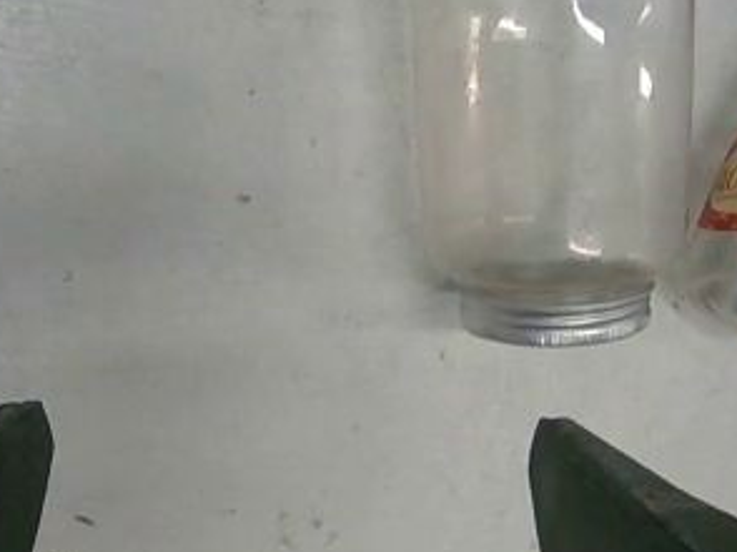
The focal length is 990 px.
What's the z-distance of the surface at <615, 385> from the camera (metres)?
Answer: 0.35 m
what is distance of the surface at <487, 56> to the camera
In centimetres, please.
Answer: 26 cm
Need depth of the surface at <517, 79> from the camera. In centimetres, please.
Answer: 26 cm
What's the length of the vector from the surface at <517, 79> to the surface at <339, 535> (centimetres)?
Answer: 15 cm
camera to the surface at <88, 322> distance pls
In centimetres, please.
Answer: 25 cm
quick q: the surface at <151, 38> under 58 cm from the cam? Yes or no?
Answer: Yes
